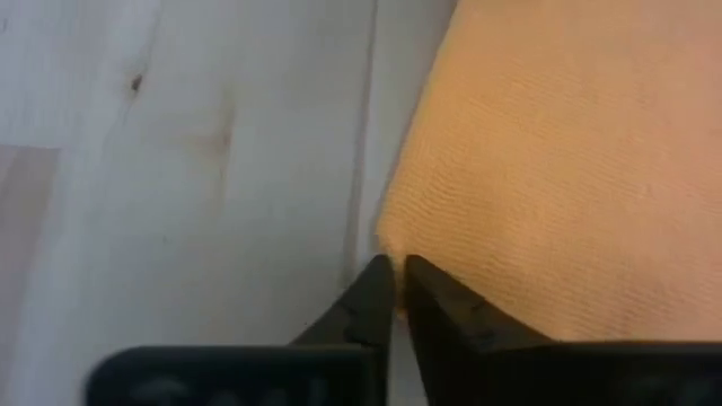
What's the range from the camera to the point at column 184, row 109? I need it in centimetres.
approx. 11.5 centimetres
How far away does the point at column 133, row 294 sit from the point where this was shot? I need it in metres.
approx. 0.104 metres
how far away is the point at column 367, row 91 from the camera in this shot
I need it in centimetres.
approx. 11.9 centimetres
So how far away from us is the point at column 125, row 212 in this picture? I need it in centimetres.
approx. 10.8 centimetres
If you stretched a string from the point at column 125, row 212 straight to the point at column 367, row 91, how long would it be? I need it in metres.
approx. 0.083 metres
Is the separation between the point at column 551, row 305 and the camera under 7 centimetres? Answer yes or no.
no
